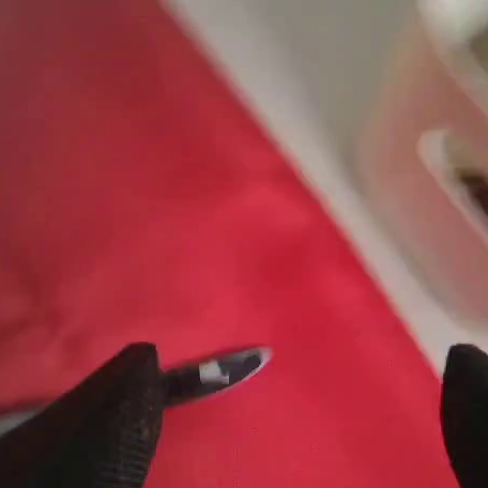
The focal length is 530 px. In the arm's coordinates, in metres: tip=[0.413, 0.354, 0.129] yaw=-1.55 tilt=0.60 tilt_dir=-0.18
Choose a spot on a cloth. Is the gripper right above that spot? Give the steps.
Cloth: at (132, 210)
Where the gripper would land: (256, 368)
Error right in the image ~ -0.064 m
Error up in the image ~ 0.076 m
Image right, in the arm's axes = (cos(yaw), sin(yaw)) = (cos(-1.55), sin(-1.55)) = (0.021, -1.000)
Image up, in the arm's axes = (-sin(yaw), cos(yaw)) = (1.000, 0.021)
Move = error right * image right + error up * image up = -0.064 * (0.021, -1.000) + 0.076 * (1.000, 0.021) = (0.075, 0.066) m
Goal = tip + move = (0.413, 0.354) + (0.075, 0.066) = (0.488, 0.420) m
Length of the move = sqrt(0.075**2 + 0.066**2) = 0.100 m
Lined up (within 0.02 m)? 0.100 >= 0.02, so no
